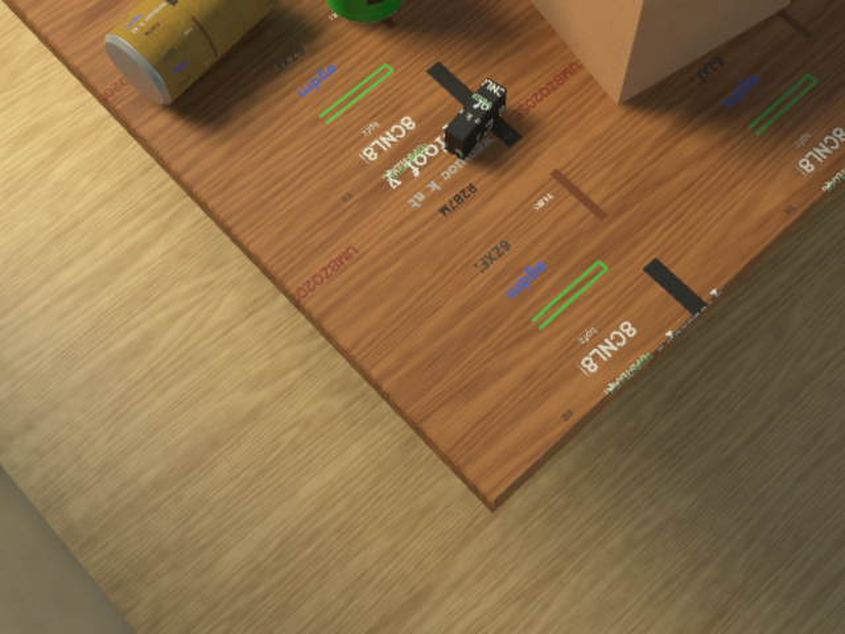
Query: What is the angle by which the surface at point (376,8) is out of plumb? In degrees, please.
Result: 0
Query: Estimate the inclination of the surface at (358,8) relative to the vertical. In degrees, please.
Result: 0
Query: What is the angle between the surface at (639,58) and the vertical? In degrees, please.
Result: 0
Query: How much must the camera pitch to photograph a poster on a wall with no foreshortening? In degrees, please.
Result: 68
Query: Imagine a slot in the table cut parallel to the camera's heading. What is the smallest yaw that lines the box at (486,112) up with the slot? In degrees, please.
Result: 39
